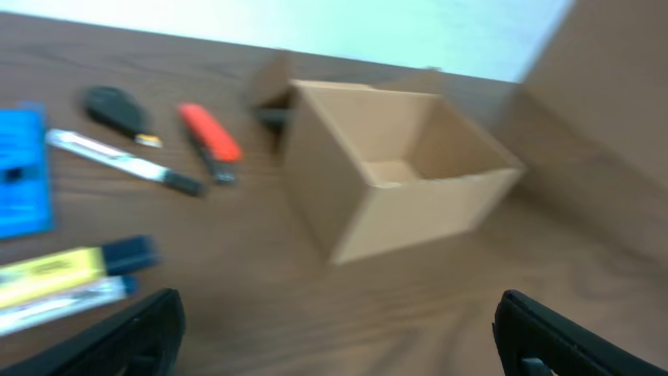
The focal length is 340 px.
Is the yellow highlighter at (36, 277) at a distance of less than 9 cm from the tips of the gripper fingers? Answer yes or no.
No
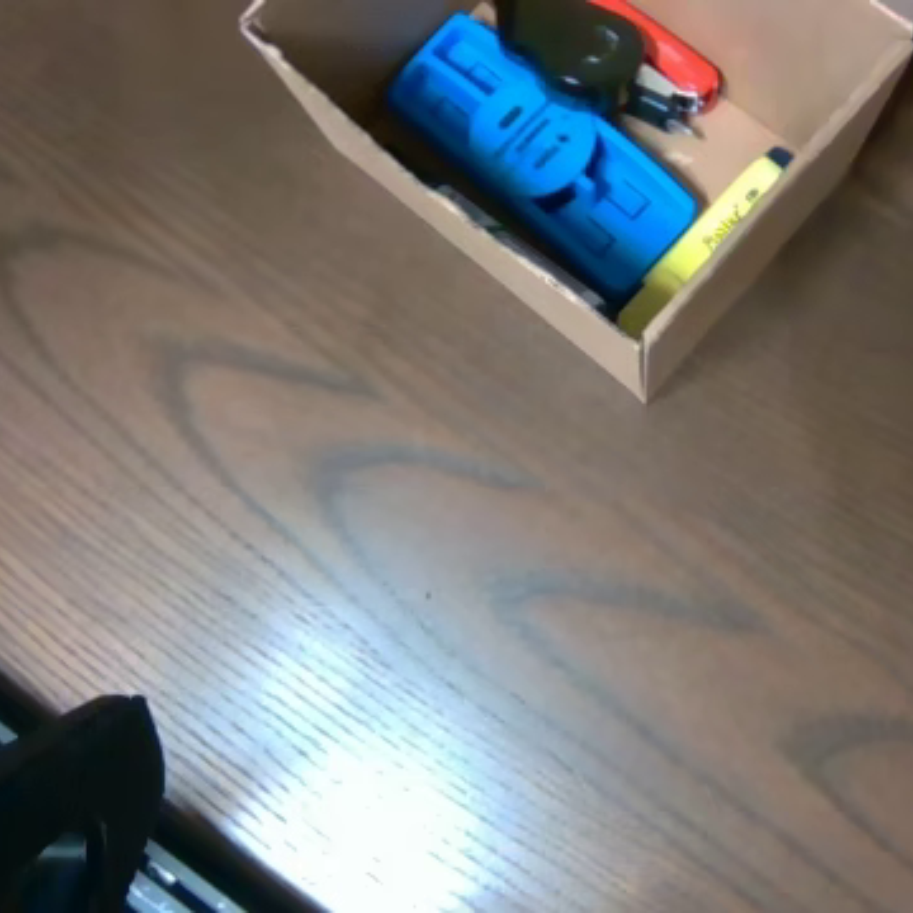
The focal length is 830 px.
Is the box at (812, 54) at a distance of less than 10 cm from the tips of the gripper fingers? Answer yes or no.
No
